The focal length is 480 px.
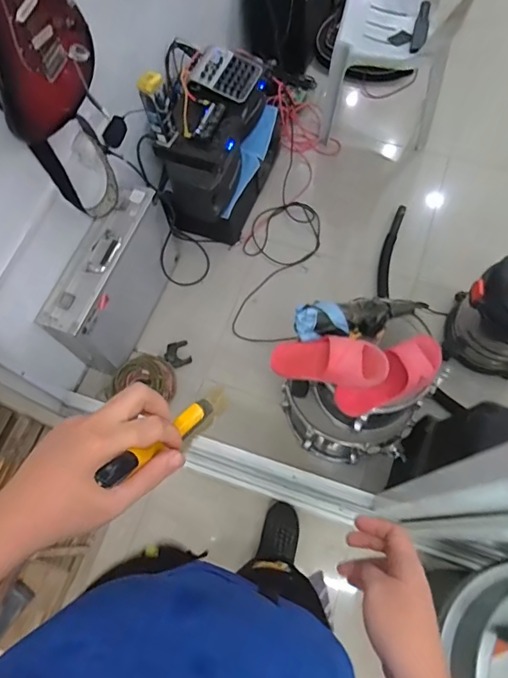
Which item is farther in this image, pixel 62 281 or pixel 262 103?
pixel 262 103

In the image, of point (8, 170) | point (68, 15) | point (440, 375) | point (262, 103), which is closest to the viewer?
point (68, 15)

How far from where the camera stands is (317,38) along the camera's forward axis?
2183 mm

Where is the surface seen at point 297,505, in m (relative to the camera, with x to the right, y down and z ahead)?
(0.128, 0.485, 1.386)

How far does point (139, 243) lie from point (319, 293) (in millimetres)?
678

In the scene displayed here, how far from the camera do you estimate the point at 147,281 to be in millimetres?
1629

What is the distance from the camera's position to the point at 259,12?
6.157 ft

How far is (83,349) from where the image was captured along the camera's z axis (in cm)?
145.0

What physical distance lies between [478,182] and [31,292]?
1810 millimetres

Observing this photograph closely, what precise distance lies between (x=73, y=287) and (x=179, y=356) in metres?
0.46

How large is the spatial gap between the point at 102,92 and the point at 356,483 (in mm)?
1357

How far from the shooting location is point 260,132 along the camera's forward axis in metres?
1.77

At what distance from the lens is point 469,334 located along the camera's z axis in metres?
1.58

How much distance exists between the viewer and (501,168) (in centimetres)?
199.9

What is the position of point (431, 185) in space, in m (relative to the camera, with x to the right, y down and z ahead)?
(0.712, -0.614, 1.911)

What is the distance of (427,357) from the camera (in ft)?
3.37

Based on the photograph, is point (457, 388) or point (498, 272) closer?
point (498, 272)

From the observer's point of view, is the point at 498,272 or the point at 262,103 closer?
the point at 498,272

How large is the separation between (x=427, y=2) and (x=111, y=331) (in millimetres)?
1630

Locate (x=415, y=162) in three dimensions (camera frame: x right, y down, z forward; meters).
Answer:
(0.668, -0.729, 1.970)

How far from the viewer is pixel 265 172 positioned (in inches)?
74.70

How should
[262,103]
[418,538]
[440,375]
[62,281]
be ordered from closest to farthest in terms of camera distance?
1. [418,538]
2. [62,281]
3. [262,103]
4. [440,375]

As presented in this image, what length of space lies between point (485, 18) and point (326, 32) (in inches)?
26.95
